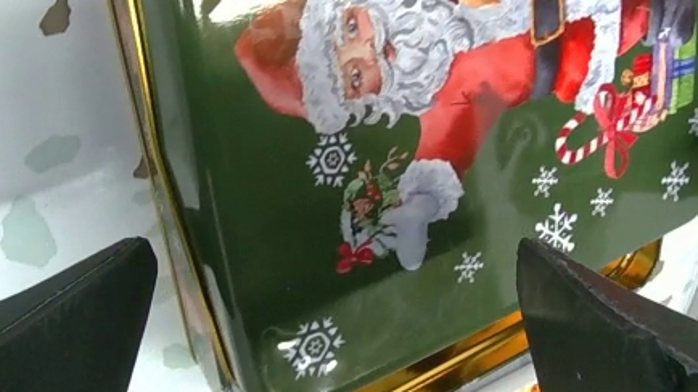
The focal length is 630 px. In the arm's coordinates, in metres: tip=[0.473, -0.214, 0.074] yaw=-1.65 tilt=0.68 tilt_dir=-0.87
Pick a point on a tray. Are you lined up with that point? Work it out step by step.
Tray: at (351, 248)
Where the gripper would land if it went straight down: (332, 248)
Error right in the image ≈ 0.000 m
Error up in the image ≈ 0.004 m
Image right, in the arm's axes = (cos(yaw), sin(yaw)) = (cos(-1.65), sin(-1.65)) = (-0.079, -0.997)
Image up, in the arm's axes = (-sin(yaw), cos(yaw)) = (0.997, -0.079)
Move = error right × image right + error up × image up = 0.000 × (-0.079, -0.997) + 0.004 × (0.997, -0.079) = (0.004, 0.000) m
Target = tip + move = (0.473, -0.214) + (0.004, 0.000) = (0.477, -0.214) m
Distance to move = √(0.004² + 0.000²) = 0.004 m
Lined up (within 0.02 m)? 0.004 < 0.02, so yes
